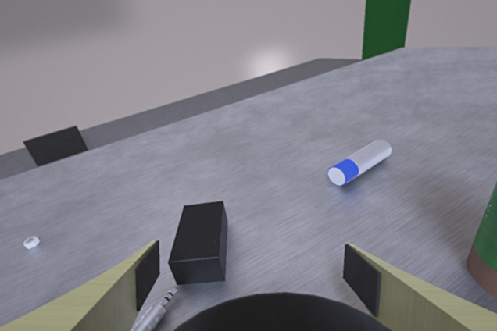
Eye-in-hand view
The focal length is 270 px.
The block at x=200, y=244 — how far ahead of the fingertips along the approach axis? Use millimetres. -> 34
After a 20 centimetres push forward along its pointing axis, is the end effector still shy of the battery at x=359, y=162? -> no
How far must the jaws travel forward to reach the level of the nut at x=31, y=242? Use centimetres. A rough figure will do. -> 9
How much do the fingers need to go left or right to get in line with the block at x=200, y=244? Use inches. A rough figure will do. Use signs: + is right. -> -1
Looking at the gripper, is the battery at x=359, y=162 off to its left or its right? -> right
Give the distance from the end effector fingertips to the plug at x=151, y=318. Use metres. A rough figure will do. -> 0.06
